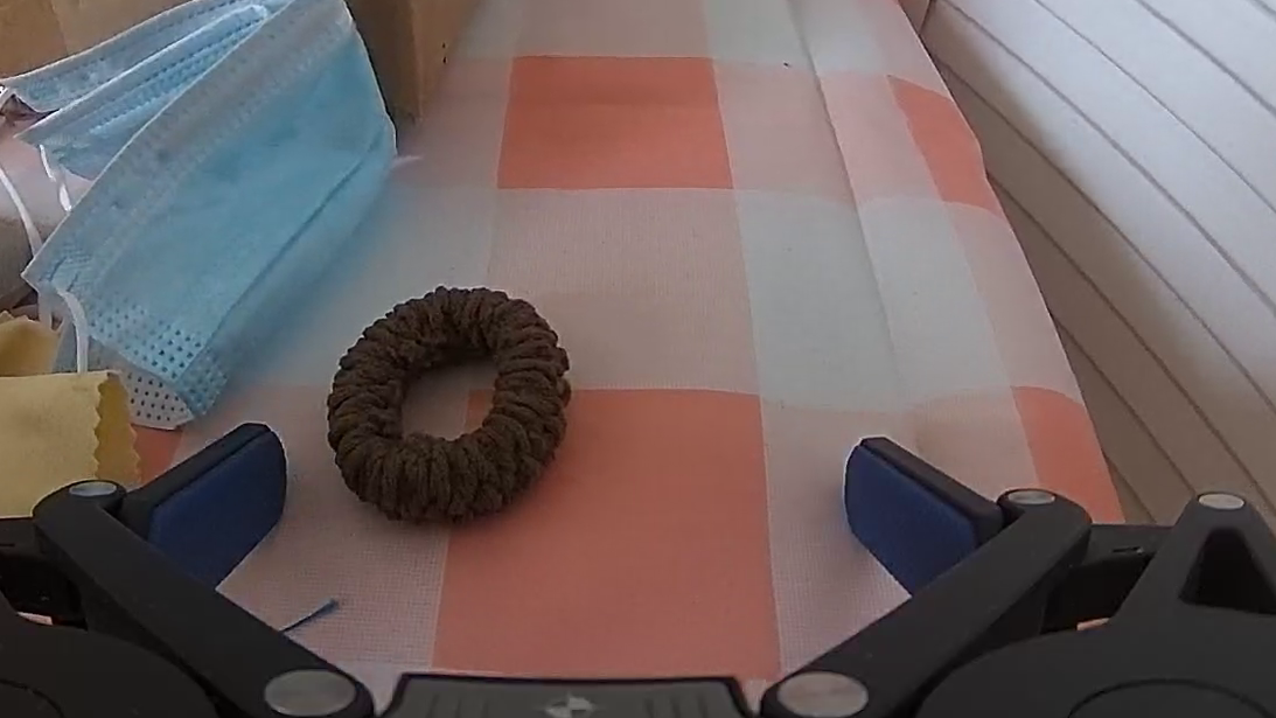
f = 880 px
Prompt: Counting pixel rows from the top of the image, which of the blue face mask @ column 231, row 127 or the brown scrunchie has the lower row index?
Response: the blue face mask

Prompt: If a gripper is opened to exactly fit the blue face mask and then used on the brown scrunchie, would the opening be too narrow or too wide?
Response: too wide

Prompt: If a list named the blue face mask as the compact one and the brown scrunchie as the bulky one, would the list contain an error?
Response: yes

Prompt: Does a leftward nudge carry the blue face mask toward the centre or away from the centre of the image?
Response: away from the centre

